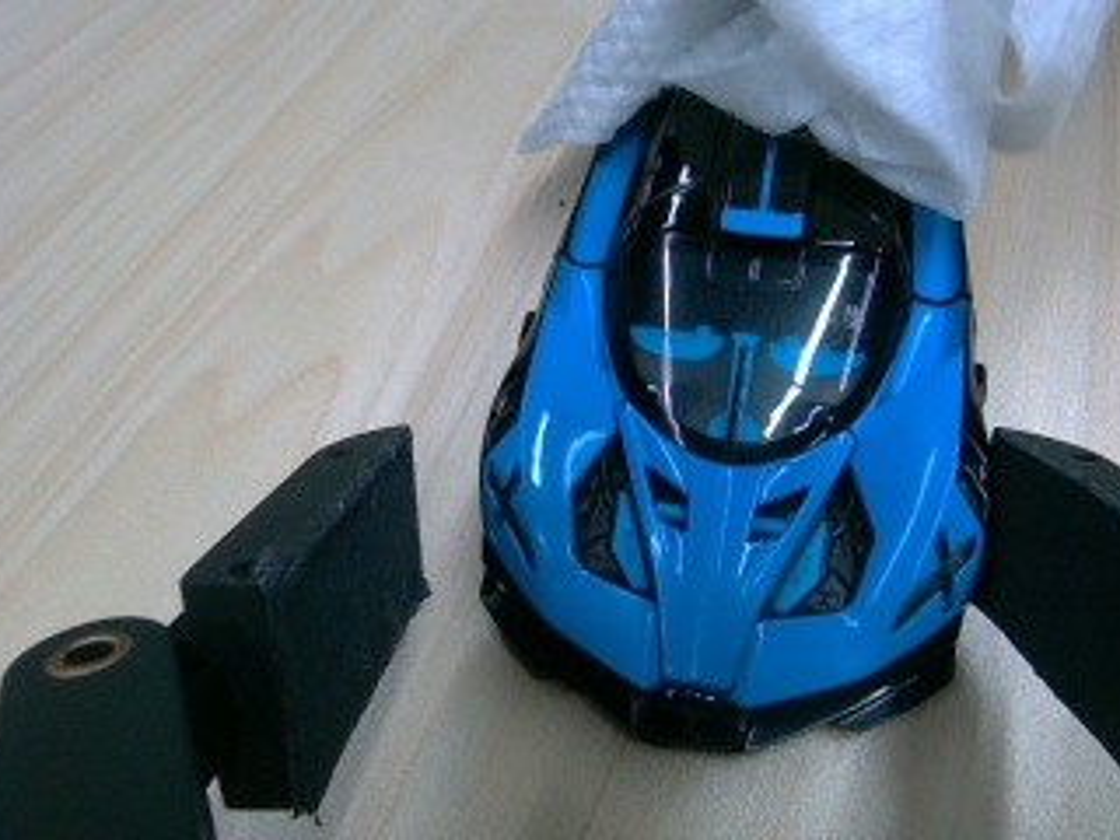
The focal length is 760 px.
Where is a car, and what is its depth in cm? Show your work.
Position in the image: (736, 446)
Endpoints: (511, 367), (985, 516)
Apparent size = sqrt((985 - 511)**2 + (516 - 367)**2) = 497 px
True size ~ 5.9 cm
Distance from the camera = focal length * true size / apparent size = 760 * 5.9 / 497 = 9.0 cm
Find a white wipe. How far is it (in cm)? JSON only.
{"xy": [873, 71], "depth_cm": 8.7}
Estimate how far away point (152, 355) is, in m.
0.146
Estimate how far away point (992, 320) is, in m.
0.137
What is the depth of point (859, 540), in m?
0.085
